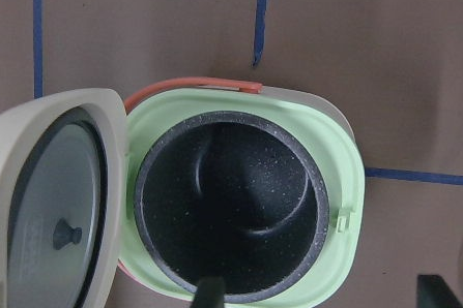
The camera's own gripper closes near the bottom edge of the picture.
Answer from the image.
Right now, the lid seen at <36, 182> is 169 mm from the gripper tips.
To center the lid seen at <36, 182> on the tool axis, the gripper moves 141 mm to the left and 21 mm up.
